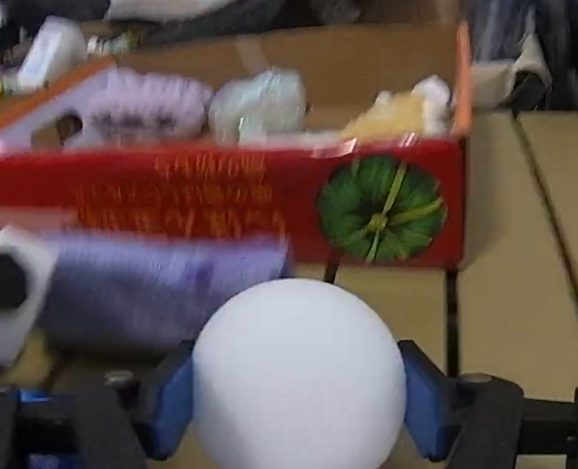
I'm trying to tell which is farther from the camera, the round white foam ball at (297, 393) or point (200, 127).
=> point (200, 127)
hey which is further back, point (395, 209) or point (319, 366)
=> point (395, 209)
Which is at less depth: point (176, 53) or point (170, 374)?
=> point (170, 374)
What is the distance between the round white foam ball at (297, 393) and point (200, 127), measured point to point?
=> 0.377 metres
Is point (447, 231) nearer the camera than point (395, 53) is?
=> yes
